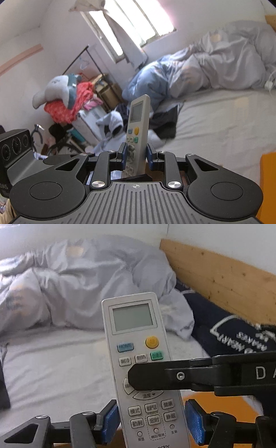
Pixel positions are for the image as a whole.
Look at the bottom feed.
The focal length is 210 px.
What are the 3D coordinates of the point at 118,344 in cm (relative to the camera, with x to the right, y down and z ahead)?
(-1.1, 0.5, 11.7)

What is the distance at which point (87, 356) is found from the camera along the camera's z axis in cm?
75.5

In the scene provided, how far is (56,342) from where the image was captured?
80.5 centimetres

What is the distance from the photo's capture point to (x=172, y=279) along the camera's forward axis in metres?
1.184

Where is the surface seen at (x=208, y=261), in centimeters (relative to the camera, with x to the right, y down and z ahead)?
(43.6, -47.7, 121.8)

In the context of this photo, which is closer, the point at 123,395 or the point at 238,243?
the point at 123,395

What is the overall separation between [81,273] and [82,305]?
17.7 cm

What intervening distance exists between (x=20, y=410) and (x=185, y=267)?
130.3 cm

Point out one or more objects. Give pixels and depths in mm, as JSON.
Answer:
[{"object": "bed", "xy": [62, 365], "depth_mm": 689}, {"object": "wooden headboard", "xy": [232, 280], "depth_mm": 1095}, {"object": "white air-conditioner remote", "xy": [137, 346], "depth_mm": 116}, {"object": "crumpled grey-blue duvet", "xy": [79, 280], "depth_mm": 956}]

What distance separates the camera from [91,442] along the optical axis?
0.246 ft

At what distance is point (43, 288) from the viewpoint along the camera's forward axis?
0.886m

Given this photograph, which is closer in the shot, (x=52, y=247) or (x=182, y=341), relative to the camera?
(x=182, y=341)

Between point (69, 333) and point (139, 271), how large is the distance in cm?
54.0

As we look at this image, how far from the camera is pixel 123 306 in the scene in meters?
0.119

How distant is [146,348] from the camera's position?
0.116m

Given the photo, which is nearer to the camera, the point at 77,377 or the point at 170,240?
the point at 77,377

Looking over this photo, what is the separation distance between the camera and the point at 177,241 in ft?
4.838

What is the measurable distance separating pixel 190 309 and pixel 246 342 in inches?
13.81
